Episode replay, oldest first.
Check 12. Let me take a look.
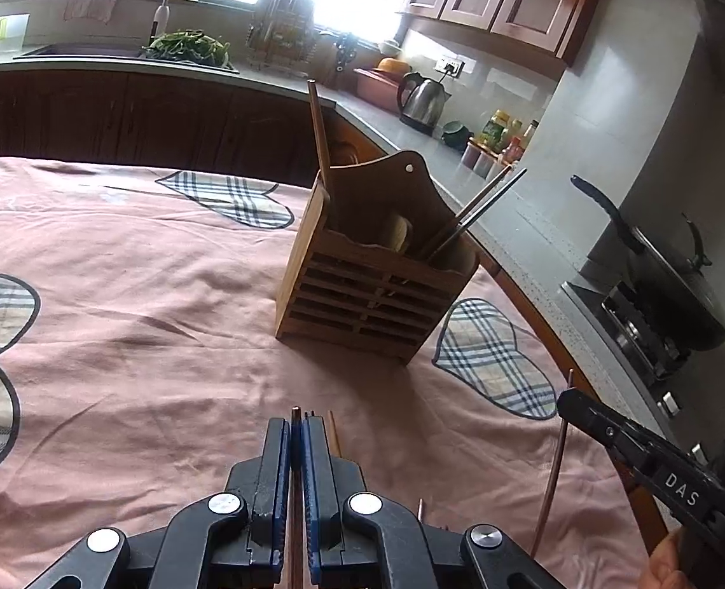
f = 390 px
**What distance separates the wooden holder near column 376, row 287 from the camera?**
approximately 33.4 cm

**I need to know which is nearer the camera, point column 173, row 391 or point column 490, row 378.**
point column 173, row 391

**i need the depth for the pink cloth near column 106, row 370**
approximately 23.9 cm

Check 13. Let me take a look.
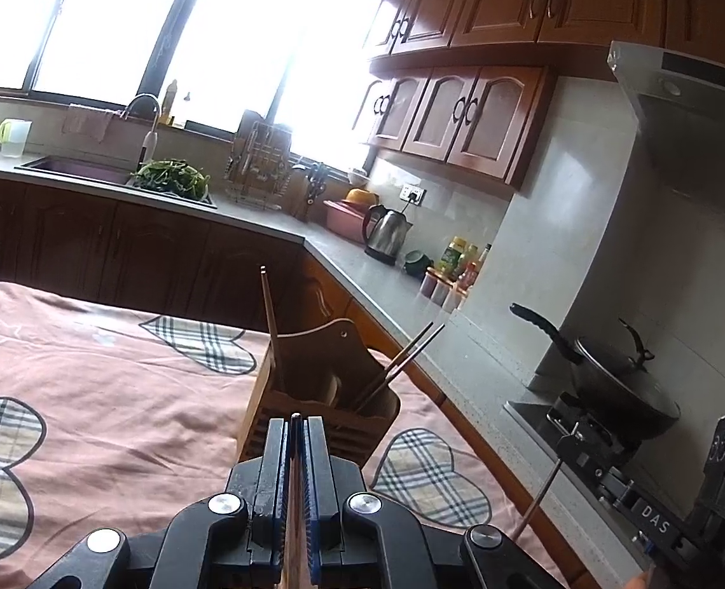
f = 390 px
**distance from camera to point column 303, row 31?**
approximately 182.3 cm

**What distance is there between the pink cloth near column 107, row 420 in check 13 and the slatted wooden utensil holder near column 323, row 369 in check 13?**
approximately 25.6 cm

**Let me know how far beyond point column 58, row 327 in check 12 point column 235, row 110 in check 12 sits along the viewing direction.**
approximately 93.7 cm

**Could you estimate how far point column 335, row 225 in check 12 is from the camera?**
approximately 32.5 cm

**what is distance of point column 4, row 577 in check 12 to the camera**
approximately 9.9 cm

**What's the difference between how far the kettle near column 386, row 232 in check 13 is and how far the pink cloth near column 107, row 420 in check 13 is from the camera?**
approximately 133.9 cm

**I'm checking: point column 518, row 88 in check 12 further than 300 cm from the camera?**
no

